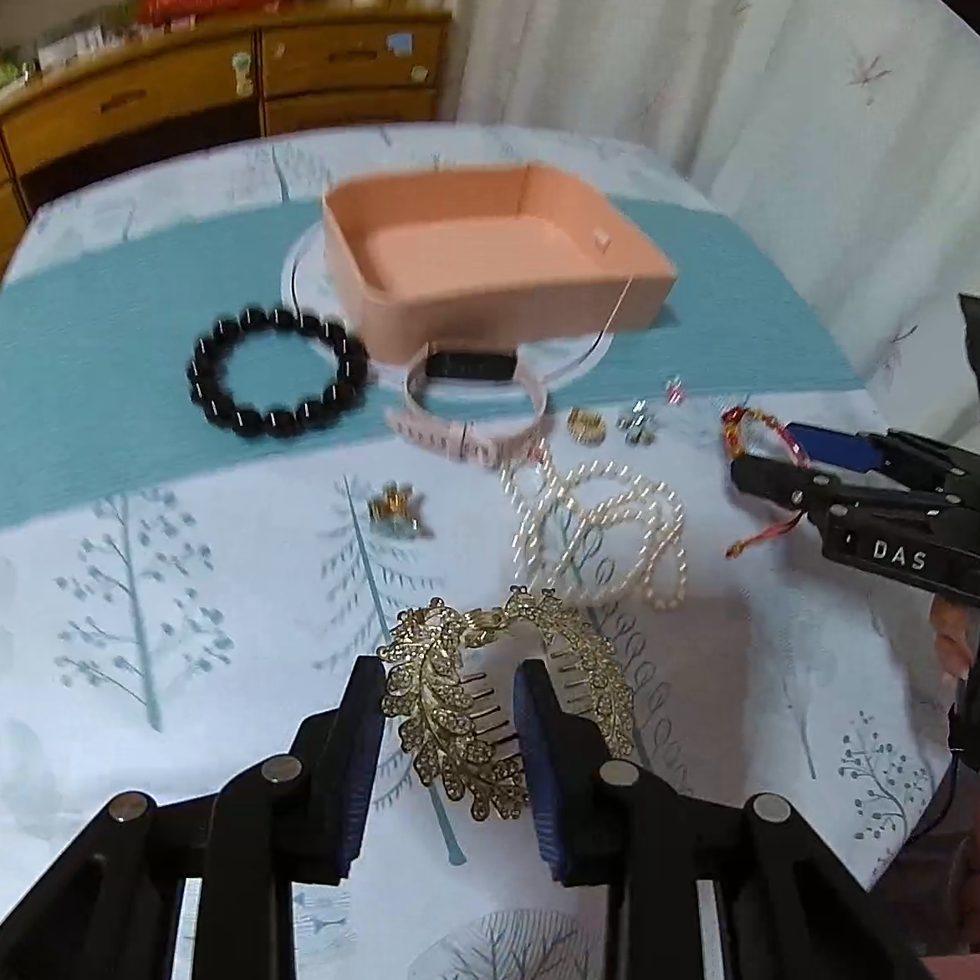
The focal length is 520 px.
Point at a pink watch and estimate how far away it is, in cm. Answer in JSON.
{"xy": [456, 440], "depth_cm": 23.9}
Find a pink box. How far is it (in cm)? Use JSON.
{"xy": [493, 259], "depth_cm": 29.8}
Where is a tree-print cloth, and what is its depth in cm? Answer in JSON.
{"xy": [154, 591], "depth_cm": 19.5}
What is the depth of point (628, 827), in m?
0.064
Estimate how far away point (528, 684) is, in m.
0.103
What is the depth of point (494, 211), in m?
0.312
